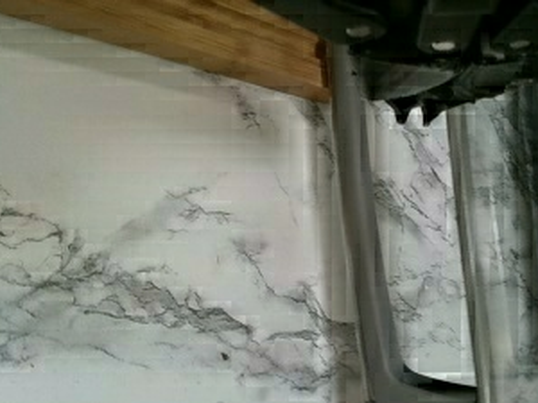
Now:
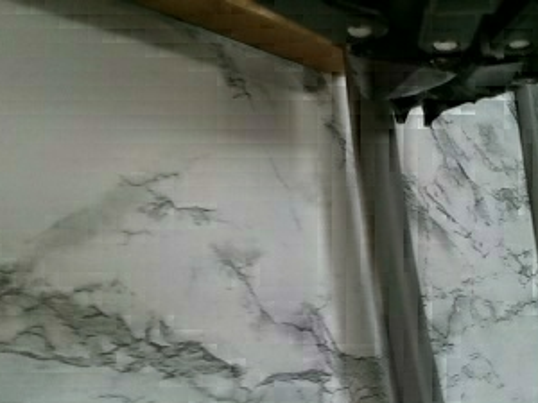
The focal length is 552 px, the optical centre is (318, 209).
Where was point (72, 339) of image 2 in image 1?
[136, 304]
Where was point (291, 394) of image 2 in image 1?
[289, 348]
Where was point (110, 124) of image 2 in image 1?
[159, 153]
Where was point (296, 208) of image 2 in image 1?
[295, 210]
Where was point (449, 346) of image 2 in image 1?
[417, 316]
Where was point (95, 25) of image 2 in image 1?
[148, 82]
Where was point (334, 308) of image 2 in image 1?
[323, 286]
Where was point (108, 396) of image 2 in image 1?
[160, 344]
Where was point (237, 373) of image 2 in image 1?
[249, 331]
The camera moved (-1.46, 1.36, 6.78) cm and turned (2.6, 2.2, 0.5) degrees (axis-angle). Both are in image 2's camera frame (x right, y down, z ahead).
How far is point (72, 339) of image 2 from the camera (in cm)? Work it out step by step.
Match in image 1: (136, 304)
Lens distortion: small
With the camera's turn undone = (136, 304) rotated by (-2.6, -2.2, -0.5) degrees = (111, 333)
Parallax in x = 111 - 72 = 39 px
Pixels from centre = 111 - 318 = -207 px
Depth = (focal length × move right - pixels from centre × move ahead) / parallax = (552 × (-1.46) - (-207) × 6.78) / 39 = (-805.92 - (-1403.46)) / 39 = 597.54 / 39 = 15.3 cm
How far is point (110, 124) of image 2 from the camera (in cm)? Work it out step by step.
Match in image 1: (159, 153)
Lens distortion: small
With the camera's turn undone = (159, 153) rotated by (-2.6, -2.2, -0.5) degrees = (136, 179)
Parallax in y = 179 - 124 = 55 px
Pixels from centre = 179 - 209 = -30 px
Depth = (focal length × move down - pixels from centre × move ahead) / parallax = (552 × 1.36 - (-30) × 6.78) / 55 = (750.72 - (-203.4)) / 55 = 954.12 / 55 = 17.3 cm
